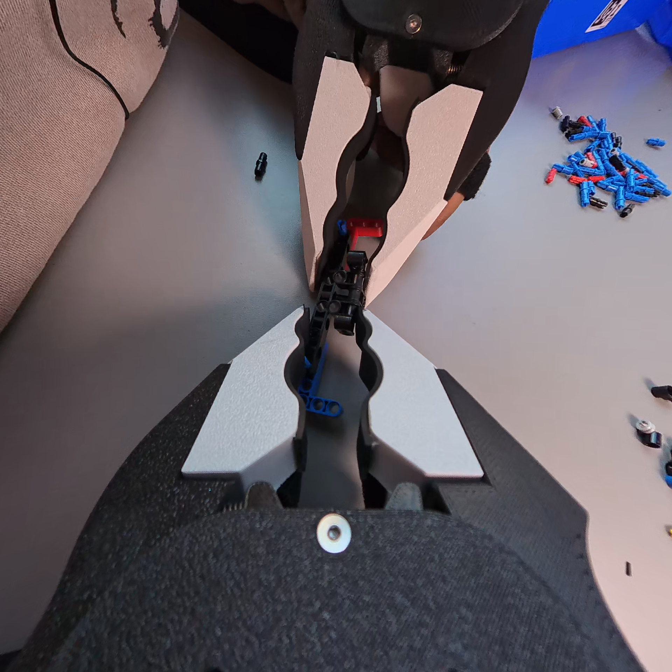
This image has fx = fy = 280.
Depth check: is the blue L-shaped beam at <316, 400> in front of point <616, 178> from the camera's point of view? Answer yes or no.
yes
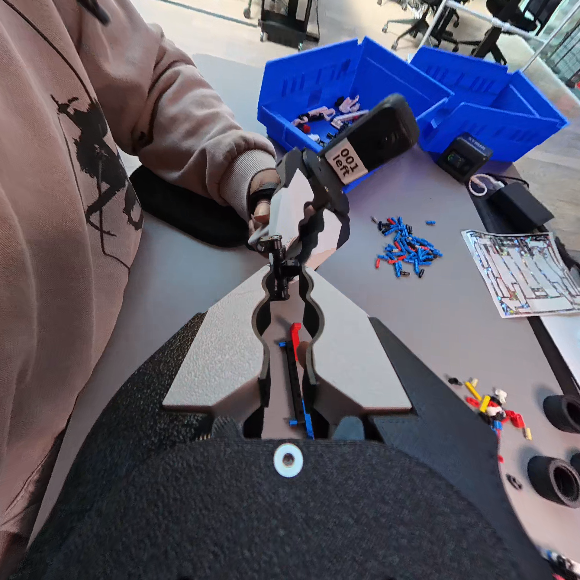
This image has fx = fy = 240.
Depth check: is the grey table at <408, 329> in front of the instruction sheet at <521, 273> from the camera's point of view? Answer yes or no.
yes
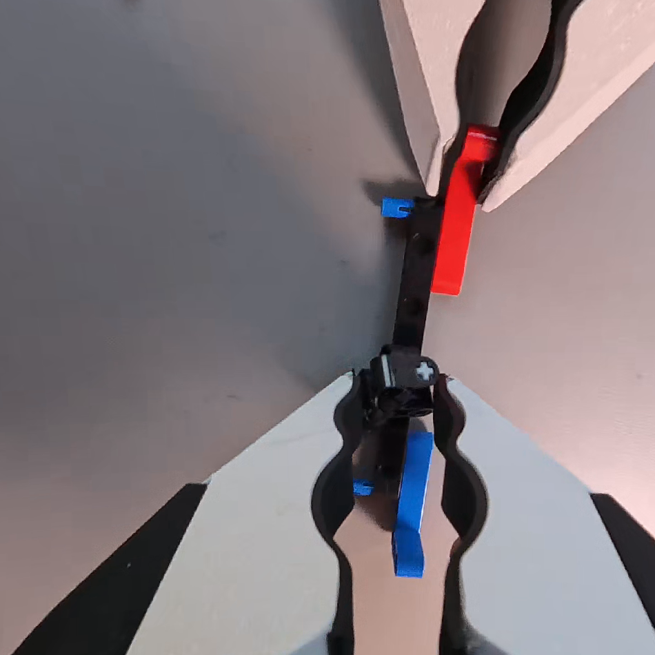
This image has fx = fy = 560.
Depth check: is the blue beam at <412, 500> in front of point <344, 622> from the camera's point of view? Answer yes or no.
no
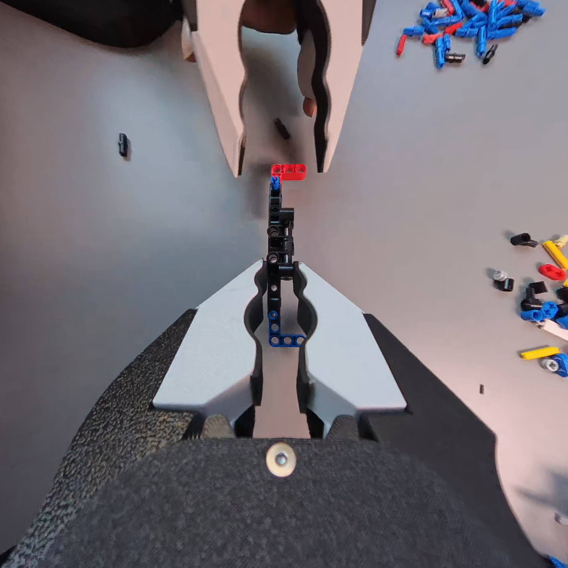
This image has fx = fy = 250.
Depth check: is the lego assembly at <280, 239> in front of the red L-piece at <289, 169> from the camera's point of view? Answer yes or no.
yes
